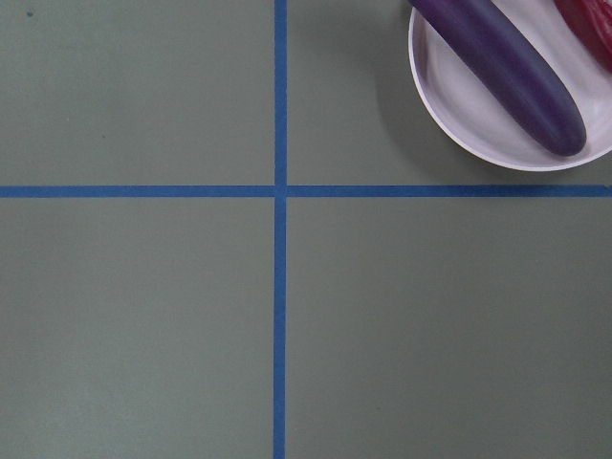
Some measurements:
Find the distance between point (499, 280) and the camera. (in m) 0.373m
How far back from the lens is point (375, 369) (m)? 0.380m
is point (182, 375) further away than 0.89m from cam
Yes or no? no
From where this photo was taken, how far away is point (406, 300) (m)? 0.377m
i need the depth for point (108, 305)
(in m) 0.388m
